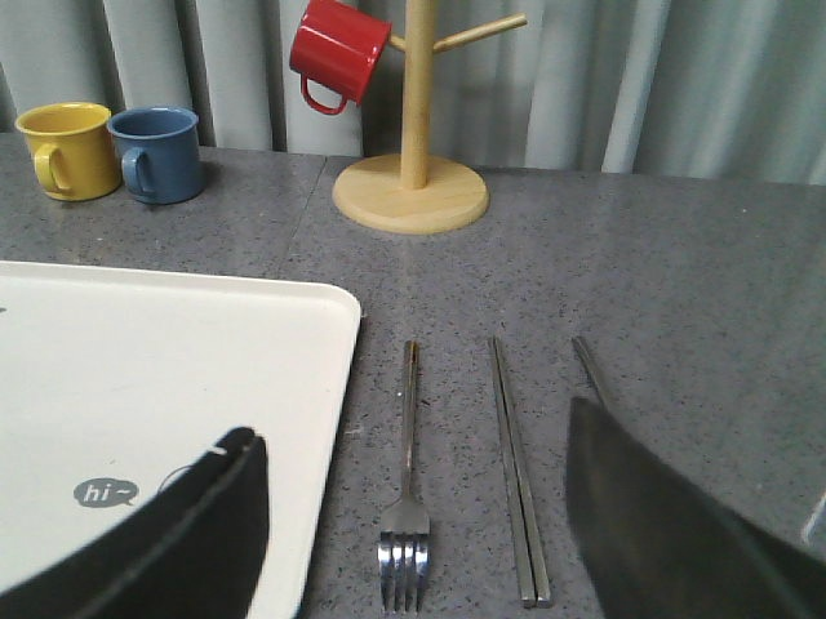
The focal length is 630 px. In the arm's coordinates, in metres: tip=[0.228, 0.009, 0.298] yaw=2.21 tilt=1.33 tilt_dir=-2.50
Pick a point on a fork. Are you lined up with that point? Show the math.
Fork: pixel (405, 521)
Going straight down, the gripper lands: below the picture
Offset right in the picture ≈ -0.009 m
Offset up in the picture ≈ 0.122 m
Picture right, in the arm's axes = (cos(yaw), sin(yaw)) = (cos(2.21), sin(2.21)) = (-0.597, 0.803)
Picture up, in the arm's axes = (-sin(yaw), cos(yaw)) = (-0.803, -0.597)
Move = offset right * picture right + offset up * picture up = -0.009 * (-0.597, 0.803) + 0.122 * (-0.803, -0.597) = (-0.093, -0.080) m
Goal = tip + move = (0.228, 0.009) + (-0.093, -0.080) = (0.135, -0.071) m
Length of the move = sqrt((-0.093)^2 + (-0.080)^2) = 0.123 m
Lined up (within 0.02 m)? 0.123 >= 0.02, so no
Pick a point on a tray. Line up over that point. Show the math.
Tray: pixel (130, 368)
Going straight down, the gripper lands: below the picture
Offset right in the picture ≈ -0.183 m
Offset up in the picture ≈ 0.227 m
Picture right, in the arm's axes = (cos(yaw), sin(yaw)) = (cos(2.21), sin(2.21)) = (-0.597, 0.803)
Picture up, in the arm's axes = (-sin(yaw), cos(yaw)) = (-0.803, -0.597)
Move = offset right * picture right + offset up * picture up = -0.183 * (-0.597, 0.803) + 0.227 * (-0.803, -0.597) = (-0.073, -0.282) m
Goal = tip + move = (0.228, 0.009) + (-0.073, -0.282) = (0.155, -0.273) m
Length of the move = sqrt((-0.073)^2 + (-0.282)^2) = 0.291 m
Lined up already (within 0.02 m)? 0.291 >= 0.02, so no
